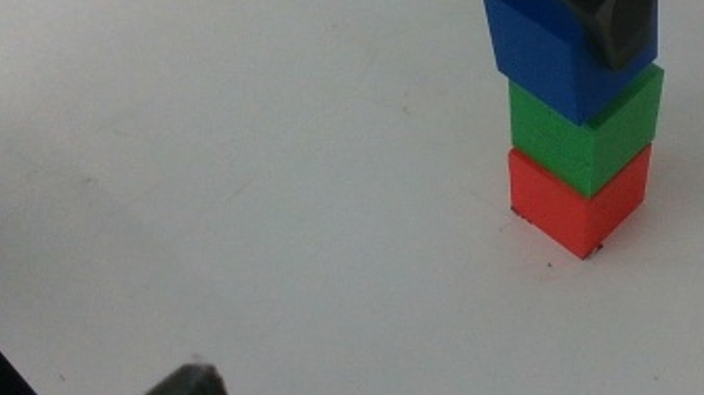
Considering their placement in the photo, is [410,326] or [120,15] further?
[120,15]

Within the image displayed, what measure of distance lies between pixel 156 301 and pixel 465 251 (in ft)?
0.521

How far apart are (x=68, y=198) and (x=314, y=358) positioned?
0.576ft

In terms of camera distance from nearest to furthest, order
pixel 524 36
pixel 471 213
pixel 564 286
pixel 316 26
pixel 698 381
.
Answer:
pixel 524 36 → pixel 698 381 → pixel 564 286 → pixel 471 213 → pixel 316 26

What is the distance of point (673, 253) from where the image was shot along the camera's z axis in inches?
18.21

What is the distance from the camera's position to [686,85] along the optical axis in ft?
1.699

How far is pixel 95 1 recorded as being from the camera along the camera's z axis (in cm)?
63.0

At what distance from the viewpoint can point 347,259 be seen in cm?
49.4

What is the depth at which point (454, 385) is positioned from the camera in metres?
0.446

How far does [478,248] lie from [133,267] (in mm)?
179

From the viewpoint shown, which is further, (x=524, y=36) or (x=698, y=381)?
(x=698, y=381)

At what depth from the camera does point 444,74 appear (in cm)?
55.0

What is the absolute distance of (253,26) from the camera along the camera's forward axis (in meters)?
0.596

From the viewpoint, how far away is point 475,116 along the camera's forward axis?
530 mm

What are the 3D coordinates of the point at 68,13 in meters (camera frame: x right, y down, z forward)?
(-0.177, -0.116, 0.628)

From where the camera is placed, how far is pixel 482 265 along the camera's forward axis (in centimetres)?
47.8

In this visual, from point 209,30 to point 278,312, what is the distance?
0.204 meters

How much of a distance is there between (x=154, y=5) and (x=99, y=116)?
0.089 metres

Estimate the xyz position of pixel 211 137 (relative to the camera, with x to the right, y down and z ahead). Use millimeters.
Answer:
(-79, -34, 553)

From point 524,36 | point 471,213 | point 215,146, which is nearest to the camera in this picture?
point 524,36

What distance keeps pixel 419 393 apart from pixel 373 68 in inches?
8.05

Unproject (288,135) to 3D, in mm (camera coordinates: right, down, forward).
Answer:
(-35, -35, 545)

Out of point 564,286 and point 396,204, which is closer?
point 564,286
